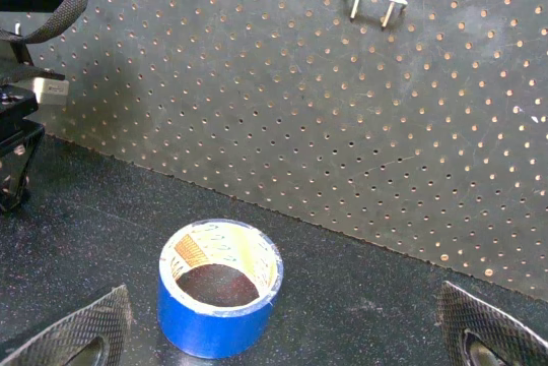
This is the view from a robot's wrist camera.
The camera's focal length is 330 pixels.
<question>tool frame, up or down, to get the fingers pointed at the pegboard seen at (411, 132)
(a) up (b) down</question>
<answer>(b)</answer>
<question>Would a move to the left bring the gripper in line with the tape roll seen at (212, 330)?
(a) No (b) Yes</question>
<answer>(b)</answer>
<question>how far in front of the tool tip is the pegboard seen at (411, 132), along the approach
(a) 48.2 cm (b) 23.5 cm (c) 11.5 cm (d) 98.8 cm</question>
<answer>(b)</answer>
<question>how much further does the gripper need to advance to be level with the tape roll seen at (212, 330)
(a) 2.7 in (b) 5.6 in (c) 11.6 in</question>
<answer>(a)</answer>
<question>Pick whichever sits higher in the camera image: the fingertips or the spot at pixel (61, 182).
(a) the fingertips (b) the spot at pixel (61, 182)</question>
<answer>(b)</answer>
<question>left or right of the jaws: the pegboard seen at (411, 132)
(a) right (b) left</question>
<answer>(a)</answer>
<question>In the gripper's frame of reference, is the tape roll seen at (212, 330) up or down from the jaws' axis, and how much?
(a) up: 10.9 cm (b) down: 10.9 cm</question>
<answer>(b)</answer>
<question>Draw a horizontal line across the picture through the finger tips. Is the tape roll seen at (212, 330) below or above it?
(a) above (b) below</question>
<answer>(b)</answer>
